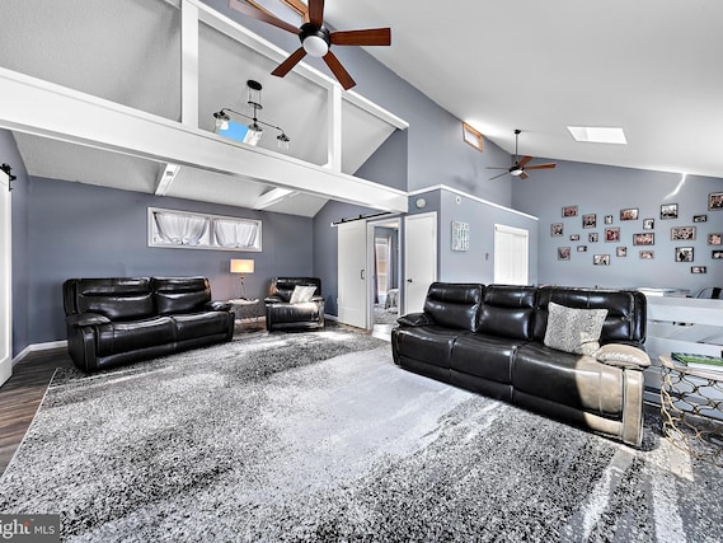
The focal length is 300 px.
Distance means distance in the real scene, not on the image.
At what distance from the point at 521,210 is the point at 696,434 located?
6354 mm

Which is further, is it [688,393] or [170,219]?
[170,219]

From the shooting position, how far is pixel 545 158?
692cm

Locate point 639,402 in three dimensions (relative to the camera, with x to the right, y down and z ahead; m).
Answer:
(1.74, 0.82, 1.79)

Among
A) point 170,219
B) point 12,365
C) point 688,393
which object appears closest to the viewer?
point 688,393

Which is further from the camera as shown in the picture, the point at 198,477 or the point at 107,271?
the point at 107,271

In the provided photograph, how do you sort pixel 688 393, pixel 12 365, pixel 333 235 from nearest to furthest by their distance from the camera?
pixel 688 393
pixel 12 365
pixel 333 235

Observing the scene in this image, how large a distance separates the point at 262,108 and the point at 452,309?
395cm

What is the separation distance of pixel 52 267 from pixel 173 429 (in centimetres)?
412

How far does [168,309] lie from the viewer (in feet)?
14.9

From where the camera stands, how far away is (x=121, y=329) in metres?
3.55

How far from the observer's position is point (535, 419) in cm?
221

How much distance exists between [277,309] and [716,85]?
5.84 metres

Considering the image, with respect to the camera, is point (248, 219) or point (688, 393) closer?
point (688, 393)

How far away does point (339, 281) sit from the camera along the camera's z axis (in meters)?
6.54

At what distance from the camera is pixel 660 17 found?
6.82ft

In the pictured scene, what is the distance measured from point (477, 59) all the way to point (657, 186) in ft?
15.4

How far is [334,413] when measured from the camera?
2.37 m

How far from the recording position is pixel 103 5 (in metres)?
2.91

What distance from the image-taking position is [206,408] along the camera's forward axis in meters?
2.51

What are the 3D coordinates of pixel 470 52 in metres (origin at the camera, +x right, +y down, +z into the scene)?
(1.33, -2.63, 3.56)

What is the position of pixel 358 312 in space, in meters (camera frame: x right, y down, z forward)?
(-0.03, 0.79, 5.94)

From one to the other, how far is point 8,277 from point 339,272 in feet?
14.9
